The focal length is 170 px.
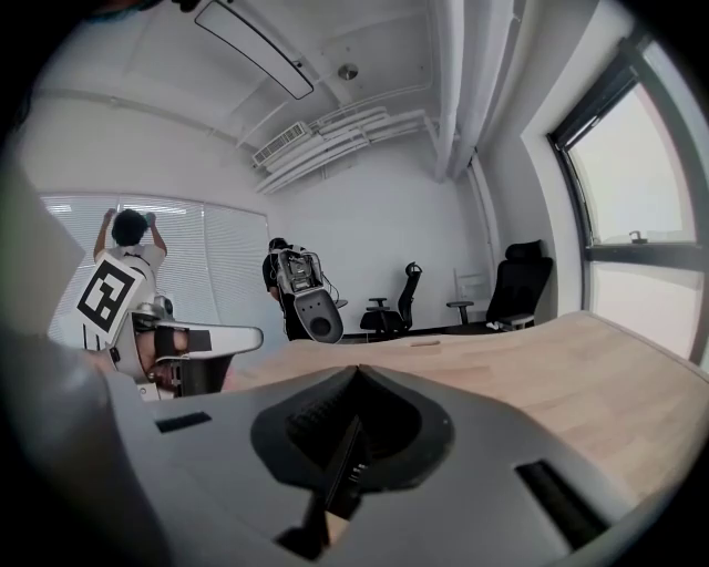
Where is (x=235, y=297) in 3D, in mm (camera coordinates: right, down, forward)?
(-1681, 177, 2024)

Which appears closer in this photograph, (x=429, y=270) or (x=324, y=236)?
(x=429, y=270)

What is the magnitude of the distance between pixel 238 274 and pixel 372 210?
2.100 metres

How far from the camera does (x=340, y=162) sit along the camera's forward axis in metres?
2.331

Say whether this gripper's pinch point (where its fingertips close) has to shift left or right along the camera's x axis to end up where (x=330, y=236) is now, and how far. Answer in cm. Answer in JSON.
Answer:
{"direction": "left", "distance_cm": 39.8}

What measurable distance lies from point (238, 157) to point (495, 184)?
11.823 ft

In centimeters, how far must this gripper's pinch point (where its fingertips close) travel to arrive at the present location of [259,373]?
63.5

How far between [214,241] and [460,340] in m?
2.690

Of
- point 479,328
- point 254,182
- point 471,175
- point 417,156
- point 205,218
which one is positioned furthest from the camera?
point 254,182

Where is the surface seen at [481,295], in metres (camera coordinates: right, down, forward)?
(1.499, 0.129, 1.771)

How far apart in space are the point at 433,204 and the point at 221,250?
113.47 inches

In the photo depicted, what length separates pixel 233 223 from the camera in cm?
205.1

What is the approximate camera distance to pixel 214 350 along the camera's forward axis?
4.90 inches

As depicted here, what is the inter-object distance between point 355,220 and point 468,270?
166.7cm

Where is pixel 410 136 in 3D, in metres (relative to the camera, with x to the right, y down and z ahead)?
(0.768, -2.146, 1.919)

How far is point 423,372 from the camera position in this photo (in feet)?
1.357

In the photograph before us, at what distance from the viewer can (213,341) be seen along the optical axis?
0.411ft

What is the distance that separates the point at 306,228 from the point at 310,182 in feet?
2.705

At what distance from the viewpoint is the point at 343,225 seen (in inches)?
94.52

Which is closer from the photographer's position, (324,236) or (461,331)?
(461,331)

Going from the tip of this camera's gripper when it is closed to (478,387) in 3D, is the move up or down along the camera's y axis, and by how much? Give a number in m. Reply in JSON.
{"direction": "down", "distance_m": 0.179}

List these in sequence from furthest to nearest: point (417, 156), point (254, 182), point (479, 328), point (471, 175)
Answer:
1. point (254, 182)
2. point (417, 156)
3. point (471, 175)
4. point (479, 328)

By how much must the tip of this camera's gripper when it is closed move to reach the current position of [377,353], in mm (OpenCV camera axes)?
(79, 200, 479)

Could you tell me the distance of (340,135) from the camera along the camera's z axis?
174.7 cm

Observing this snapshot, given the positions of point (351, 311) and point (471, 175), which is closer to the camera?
point (471, 175)

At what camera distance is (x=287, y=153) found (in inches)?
74.13

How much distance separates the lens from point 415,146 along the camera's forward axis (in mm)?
1920
